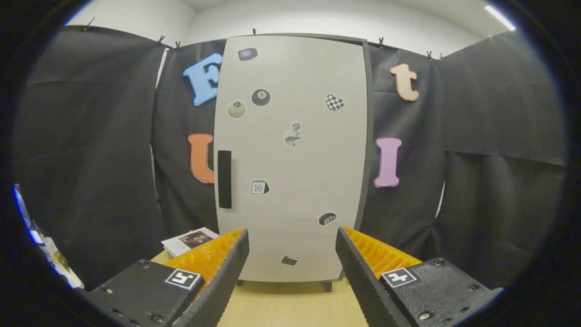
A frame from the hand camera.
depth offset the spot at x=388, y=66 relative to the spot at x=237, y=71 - 50.1 centimetres
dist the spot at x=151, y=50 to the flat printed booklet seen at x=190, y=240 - 135.9 centimetres
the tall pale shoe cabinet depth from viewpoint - 45.5 centimetres
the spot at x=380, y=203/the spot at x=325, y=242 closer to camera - the spot at x=325, y=242
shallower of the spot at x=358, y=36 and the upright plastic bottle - no upright plastic bottle in view
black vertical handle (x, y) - x=224, y=179
